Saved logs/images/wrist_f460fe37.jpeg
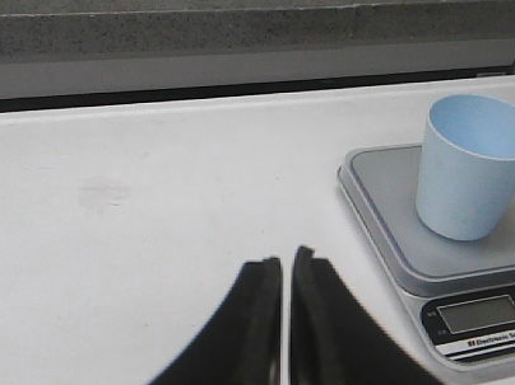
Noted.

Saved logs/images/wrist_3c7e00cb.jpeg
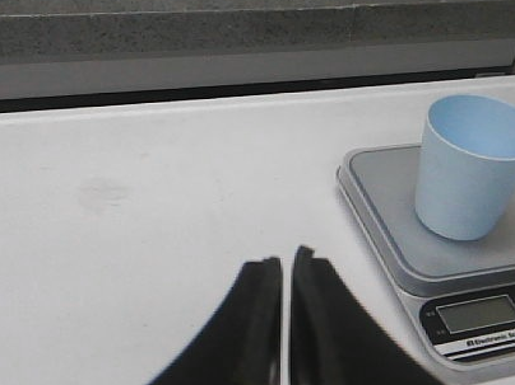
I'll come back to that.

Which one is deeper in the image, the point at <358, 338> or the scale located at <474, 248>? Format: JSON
{"answer": "scale located at <474, 248>"}

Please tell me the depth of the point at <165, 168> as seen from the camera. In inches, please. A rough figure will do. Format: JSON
{"answer_in": 21}

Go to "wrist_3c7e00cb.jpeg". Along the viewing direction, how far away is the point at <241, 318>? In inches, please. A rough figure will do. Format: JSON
{"answer_in": 4}

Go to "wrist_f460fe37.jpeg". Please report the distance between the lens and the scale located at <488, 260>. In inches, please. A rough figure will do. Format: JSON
{"answer_in": 17}

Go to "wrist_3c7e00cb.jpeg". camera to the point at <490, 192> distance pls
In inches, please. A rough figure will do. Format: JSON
{"answer_in": 16}

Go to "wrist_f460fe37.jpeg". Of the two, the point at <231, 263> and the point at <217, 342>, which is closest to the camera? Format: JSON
{"answer": "point at <217, 342>"}

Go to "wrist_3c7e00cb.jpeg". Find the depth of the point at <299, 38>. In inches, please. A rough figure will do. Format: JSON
{"answer_in": 24}

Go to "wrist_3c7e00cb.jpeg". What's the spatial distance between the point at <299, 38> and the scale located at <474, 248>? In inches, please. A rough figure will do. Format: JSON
{"answer_in": 11}

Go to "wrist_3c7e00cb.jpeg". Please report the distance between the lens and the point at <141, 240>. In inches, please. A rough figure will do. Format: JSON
{"answer_in": 19}

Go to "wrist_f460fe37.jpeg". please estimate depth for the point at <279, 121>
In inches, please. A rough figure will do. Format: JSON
{"answer_in": 24}

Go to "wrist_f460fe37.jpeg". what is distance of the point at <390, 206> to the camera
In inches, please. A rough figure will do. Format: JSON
{"answer_in": 18}

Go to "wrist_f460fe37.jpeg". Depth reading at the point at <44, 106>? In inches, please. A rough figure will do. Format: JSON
{"answer_in": 24}

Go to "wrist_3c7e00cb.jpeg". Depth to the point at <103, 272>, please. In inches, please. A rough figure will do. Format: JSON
{"answer_in": 18}

